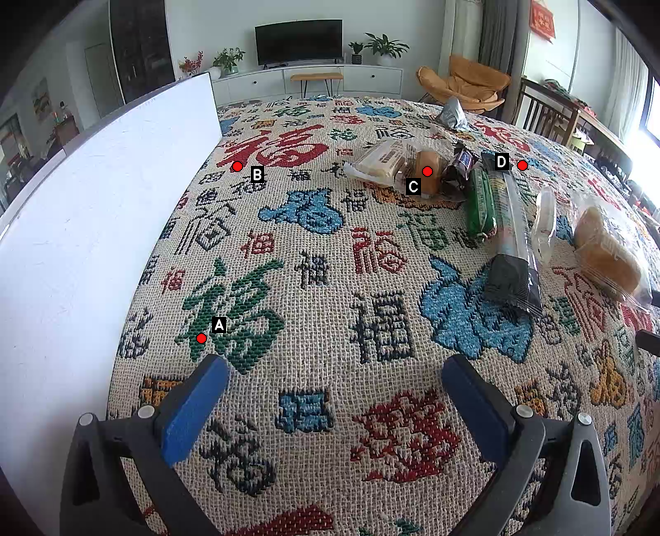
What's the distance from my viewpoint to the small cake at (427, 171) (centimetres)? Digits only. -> 18.4
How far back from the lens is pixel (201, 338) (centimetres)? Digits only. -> 11.9
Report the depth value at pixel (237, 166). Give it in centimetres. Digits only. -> 22.3
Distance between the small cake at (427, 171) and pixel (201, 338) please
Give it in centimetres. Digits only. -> 20.1
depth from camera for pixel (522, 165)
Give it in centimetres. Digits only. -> 25.7
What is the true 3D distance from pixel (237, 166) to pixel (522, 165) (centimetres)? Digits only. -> 37.0
